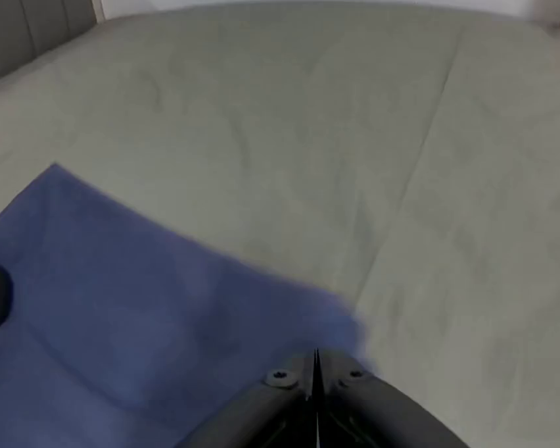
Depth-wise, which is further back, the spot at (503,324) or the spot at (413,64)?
The spot at (413,64)

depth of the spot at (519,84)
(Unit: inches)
About 17.0 inches

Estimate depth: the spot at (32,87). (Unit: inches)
About 25.0 inches

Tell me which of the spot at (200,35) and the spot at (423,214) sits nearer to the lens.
The spot at (423,214)

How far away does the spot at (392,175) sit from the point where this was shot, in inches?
About 12.1 inches

